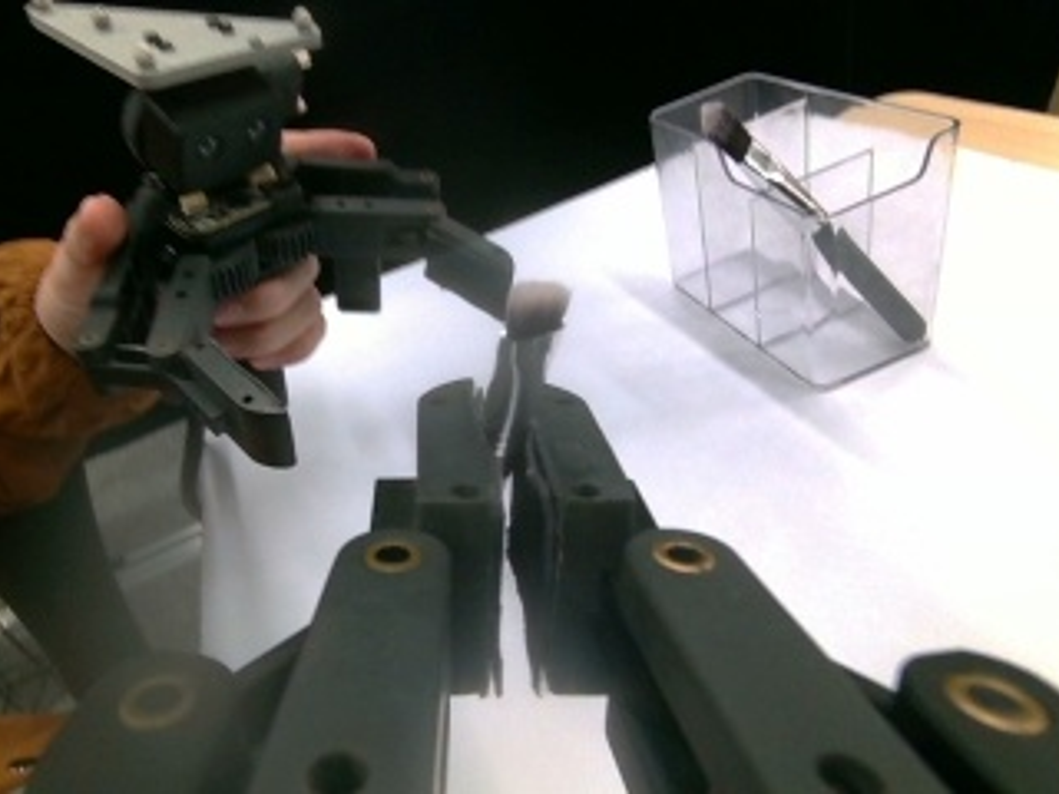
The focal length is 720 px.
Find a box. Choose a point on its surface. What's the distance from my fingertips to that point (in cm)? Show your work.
Where the fingertips would meet: pixel (488, 437), depth ≈ 11.2 cm
Box: pixel (815, 282), depth ≈ 28.7 cm
Ahead = object depth - fingertip depth = 28.7 - 11.2 = 17.5 cm
Right of the fingertips ≈ 14.5 cm
Down from the fingertips ≈ -5.2 cm
Straight-line distance = √(ahead² + right² + down²) = √(17.5² + 14.5² + (-5.2)²) = 23.3 cm
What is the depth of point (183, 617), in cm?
122.2
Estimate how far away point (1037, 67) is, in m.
1.10
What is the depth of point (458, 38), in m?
0.87
